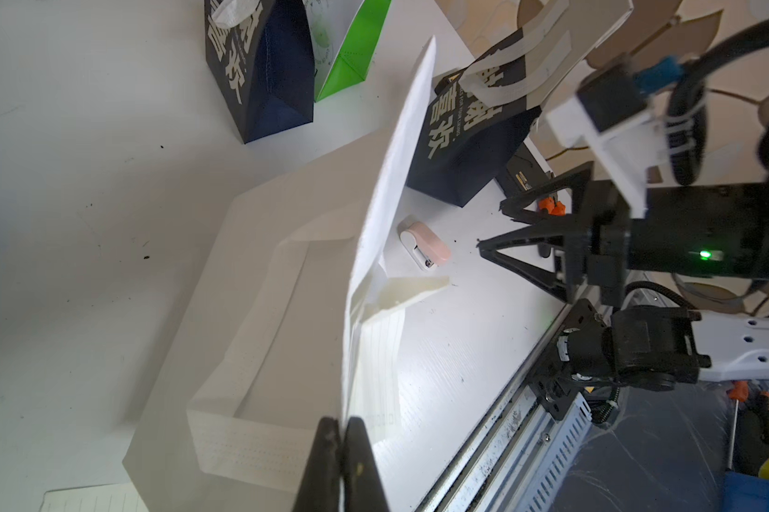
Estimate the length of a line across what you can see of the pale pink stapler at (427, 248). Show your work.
True size ~ 6.3 cm
Endpoints: (409, 226), (440, 264)
Apparent size = sqrt((440 - 409)**2 + (264 - 226)**2) = 49 px
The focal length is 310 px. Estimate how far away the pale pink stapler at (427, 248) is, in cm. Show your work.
Depth = focal length * true size / apparent size = 310 * 6.3 / 49 = 39.9 cm
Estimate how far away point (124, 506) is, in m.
0.255
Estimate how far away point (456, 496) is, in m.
0.351
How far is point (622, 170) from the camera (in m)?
0.212
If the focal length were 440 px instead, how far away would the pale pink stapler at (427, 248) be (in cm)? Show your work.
Depth = focal length * true size / apparent size = 440 * 6.3 / 49 = 56.6 cm
